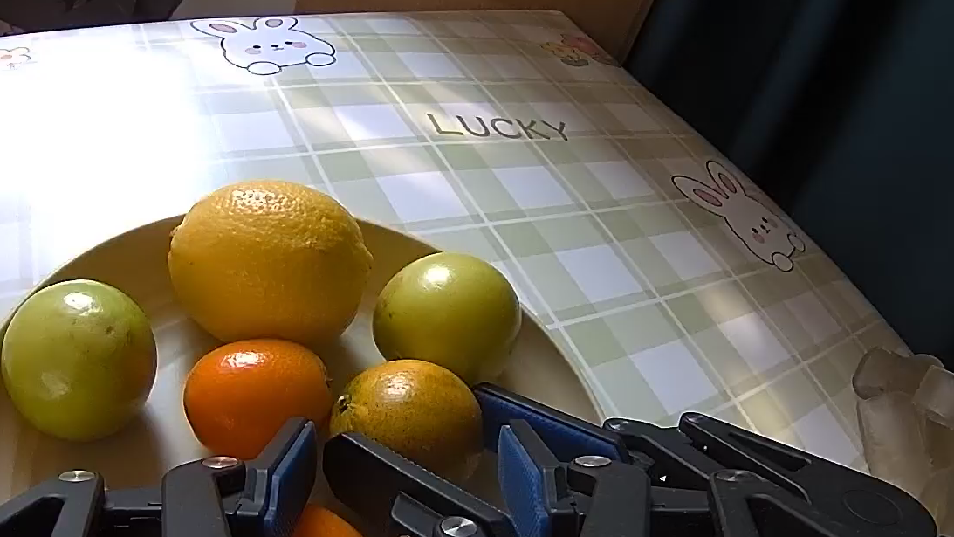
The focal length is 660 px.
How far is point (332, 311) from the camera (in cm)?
18.5
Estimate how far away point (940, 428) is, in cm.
22.3
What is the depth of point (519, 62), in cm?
42.8
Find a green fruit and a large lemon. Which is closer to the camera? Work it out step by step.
Green fruit: pixel (79, 345), depth ≈ 14.8 cm
Large lemon: pixel (264, 258), depth ≈ 17.6 cm
Compare the depths: 14.8 < 17.6
Closer: green fruit
